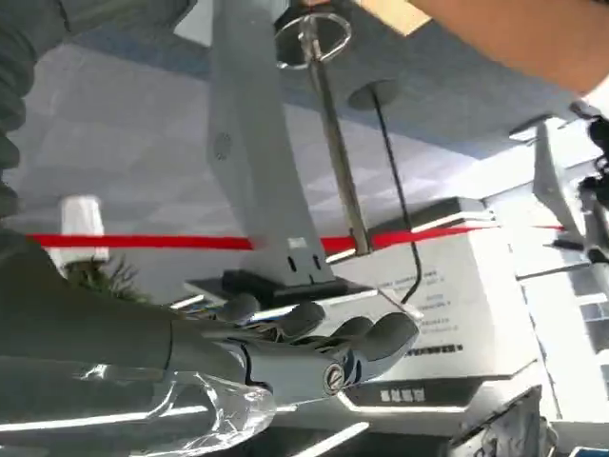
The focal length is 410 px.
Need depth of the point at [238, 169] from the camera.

around 1187 mm

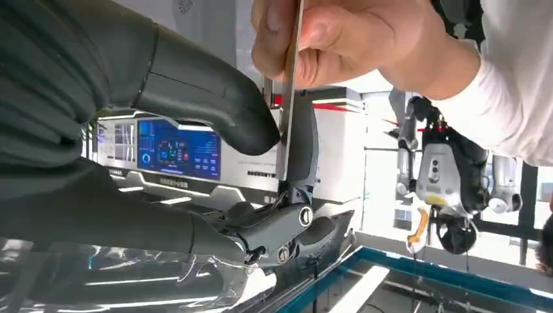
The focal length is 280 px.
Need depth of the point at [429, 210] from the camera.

around 1630 mm

